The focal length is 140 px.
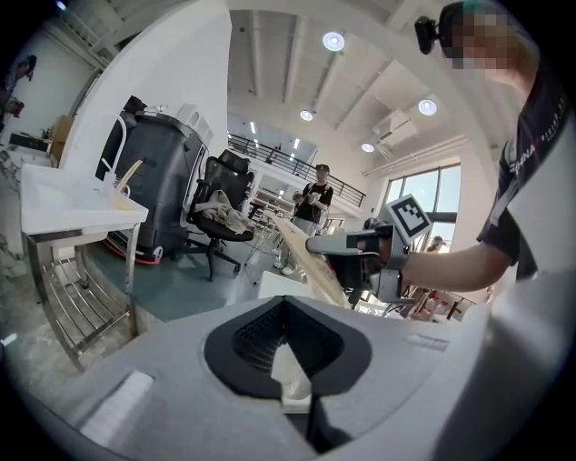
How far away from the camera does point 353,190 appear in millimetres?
6121

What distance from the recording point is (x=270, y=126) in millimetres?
5451

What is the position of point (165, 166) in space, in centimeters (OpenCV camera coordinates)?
(-81.2, -42.4, 67.9)

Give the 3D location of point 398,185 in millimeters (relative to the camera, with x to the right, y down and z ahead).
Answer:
(4697, -1874, 4806)

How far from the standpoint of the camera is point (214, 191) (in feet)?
3.920

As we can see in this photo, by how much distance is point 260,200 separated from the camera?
602.3 cm

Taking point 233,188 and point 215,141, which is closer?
point 233,188

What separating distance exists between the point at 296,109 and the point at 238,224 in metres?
6.865

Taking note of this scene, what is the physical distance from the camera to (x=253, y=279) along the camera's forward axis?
4.457 ft

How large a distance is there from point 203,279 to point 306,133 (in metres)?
6.857

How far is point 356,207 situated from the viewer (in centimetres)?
602.7

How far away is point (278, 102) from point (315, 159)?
3.330m

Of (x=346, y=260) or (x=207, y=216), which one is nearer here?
(x=346, y=260)

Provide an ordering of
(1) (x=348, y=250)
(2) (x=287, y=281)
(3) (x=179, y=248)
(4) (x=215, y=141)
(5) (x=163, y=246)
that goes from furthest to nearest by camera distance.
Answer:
1. (4) (x=215, y=141)
2. (3) (x=179, y=248)
3. (5) (x=163, y=246)
4. (2) (x=287, y=281)
5. (1) (x=348, y=250)

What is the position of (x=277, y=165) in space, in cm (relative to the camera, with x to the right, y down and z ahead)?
(-47.5, -303.1, 597.3)

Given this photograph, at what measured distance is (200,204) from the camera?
1.091 m

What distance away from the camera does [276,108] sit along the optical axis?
5132 millimetres

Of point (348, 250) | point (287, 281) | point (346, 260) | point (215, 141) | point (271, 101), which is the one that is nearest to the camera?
point (348, 250)

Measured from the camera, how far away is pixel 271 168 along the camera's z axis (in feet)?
18.599

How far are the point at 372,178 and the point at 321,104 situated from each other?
421.7 cm

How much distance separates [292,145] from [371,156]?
3.889 meters

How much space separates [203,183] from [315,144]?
630.8 centimetres

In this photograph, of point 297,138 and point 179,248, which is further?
point 297,138
